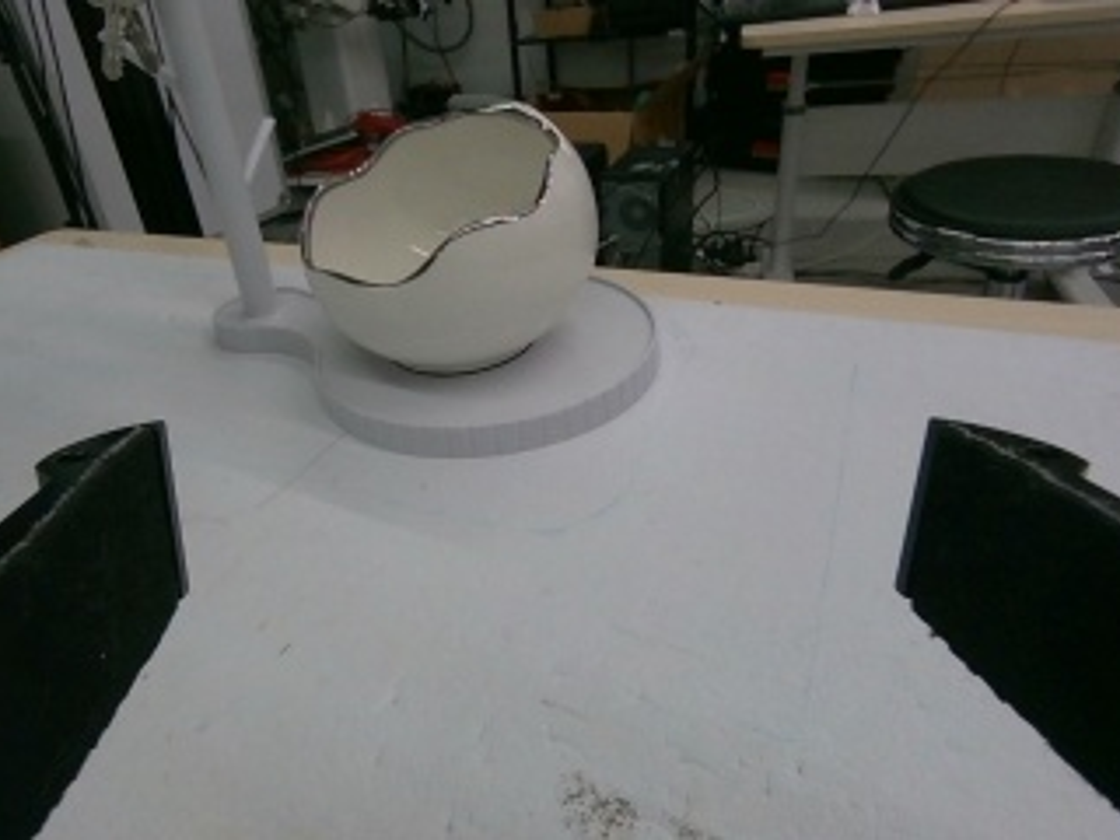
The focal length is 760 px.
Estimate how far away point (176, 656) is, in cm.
24.3
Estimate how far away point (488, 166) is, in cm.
36.1
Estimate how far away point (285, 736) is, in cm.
21.3
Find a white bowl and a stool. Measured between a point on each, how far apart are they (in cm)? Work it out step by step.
White bowl: pixel (498, 260), depth ≈ 29.2 cm
Stool: pixel (1013, 215), depth ≈ 94.1 cm
Offset across the image ≈ 70.4 cm
Depth offset = 94.1 - 29.2 = 64.9 cm
Total distance = √(offset across the image² + depth offset²) = √(70.4² + 64.9²) = 95.8 cm
